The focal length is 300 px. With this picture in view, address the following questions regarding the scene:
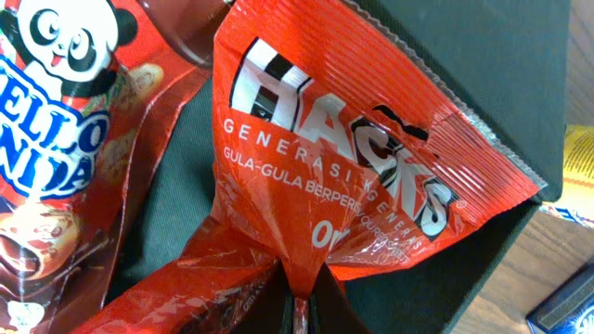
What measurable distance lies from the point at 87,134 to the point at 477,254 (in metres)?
0.144

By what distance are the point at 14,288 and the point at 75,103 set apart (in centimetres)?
5.9

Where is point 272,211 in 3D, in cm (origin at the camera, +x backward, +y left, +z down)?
(-7.9, 0.7, 1.1)

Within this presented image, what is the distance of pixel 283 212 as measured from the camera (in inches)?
3.08

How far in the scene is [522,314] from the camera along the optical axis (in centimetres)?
24.7

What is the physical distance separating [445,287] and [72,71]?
0.147 metres

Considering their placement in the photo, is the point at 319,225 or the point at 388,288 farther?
the point at 388,288

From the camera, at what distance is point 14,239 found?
86 mm

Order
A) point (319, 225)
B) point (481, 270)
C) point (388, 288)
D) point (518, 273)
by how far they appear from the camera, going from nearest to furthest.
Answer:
point (319, 225) → point (481, 270) → point (388, 288) → point (518, 273)

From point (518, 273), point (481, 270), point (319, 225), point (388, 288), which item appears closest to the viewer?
point (319, 225)

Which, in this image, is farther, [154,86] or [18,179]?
[154,86]

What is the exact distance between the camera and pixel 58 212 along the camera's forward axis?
9.1cm

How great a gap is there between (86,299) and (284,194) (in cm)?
10.1

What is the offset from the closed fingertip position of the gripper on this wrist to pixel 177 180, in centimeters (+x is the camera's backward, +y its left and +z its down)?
(-5.6, 6.0, -2.7)

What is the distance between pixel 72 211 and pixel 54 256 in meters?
0.016

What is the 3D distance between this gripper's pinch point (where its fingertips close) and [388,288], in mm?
68

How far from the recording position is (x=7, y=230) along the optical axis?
0.278ft

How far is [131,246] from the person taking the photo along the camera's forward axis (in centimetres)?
15.2

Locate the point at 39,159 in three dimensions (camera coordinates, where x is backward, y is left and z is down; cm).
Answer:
(-8.4, 7.3, -0.2)

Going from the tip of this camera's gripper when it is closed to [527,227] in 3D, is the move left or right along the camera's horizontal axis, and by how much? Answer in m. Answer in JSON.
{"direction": "right", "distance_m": 0.172}

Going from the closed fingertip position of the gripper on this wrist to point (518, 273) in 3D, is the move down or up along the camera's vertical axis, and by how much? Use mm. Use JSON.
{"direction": "down", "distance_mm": 49}

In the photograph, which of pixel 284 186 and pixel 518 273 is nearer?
pixel 284 186

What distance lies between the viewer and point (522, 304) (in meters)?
0.244

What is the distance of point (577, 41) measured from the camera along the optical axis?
0.197 metres

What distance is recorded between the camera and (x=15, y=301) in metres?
0.091

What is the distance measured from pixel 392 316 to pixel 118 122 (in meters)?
0.135

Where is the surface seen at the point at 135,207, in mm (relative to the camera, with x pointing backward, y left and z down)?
(-144, 79, 19)
